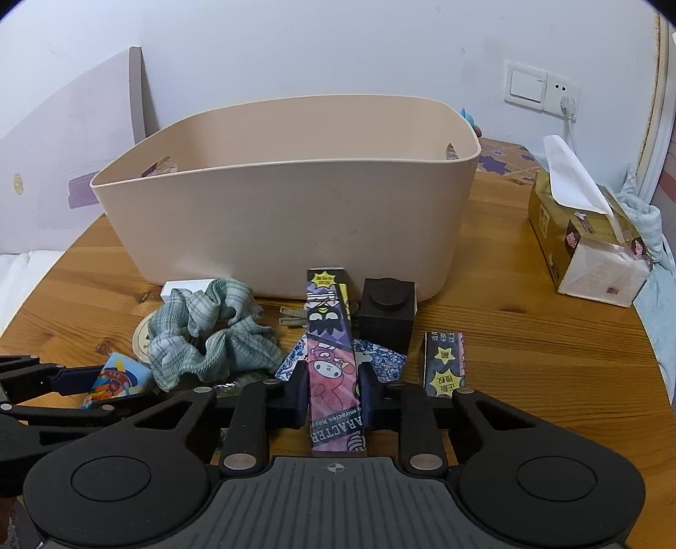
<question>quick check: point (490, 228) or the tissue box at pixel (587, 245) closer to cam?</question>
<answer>The tissue box at pixel (587, 245).</answer>
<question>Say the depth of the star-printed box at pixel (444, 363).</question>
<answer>16.8 cm.</answer>
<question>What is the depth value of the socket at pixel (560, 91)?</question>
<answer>40.0 cm.</answer>
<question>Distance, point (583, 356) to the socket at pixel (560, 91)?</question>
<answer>55.8 cm.</answer>
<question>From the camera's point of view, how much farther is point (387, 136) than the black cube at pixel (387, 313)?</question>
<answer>13.0 cm.</answer>
